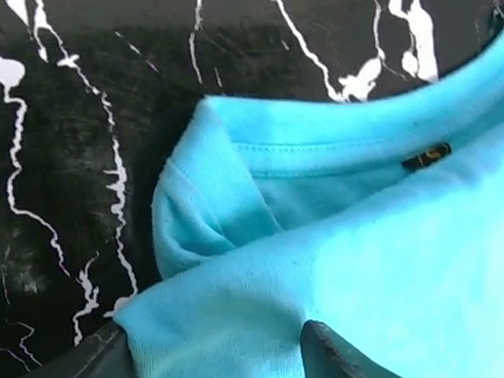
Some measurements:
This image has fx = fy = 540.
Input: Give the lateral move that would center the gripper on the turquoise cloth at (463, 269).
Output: Around 8.0 cm to the right.
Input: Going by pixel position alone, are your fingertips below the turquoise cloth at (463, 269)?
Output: Yes.
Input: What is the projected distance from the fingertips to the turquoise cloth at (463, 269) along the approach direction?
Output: 3.0 cm or so.
